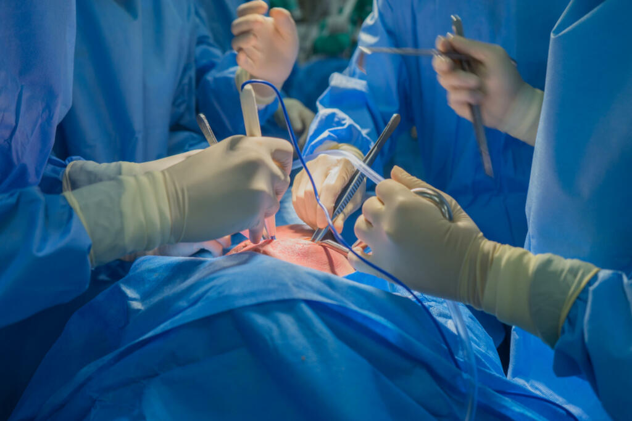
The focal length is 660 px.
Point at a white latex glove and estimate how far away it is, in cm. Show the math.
Pixel: (465, 259)
Edge pixels: (362, 210), (569, 307)
Apparent size = √((569 - 362)² + (307 - 210)²) = 229 px
True size ≈ 22.0 cm
Distance from the camera = focal length × true size / apparent size = 660 × 22.0 / 229 = 63.4 cm
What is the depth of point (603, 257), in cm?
65.9
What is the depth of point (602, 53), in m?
0.633
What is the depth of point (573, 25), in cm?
64.0
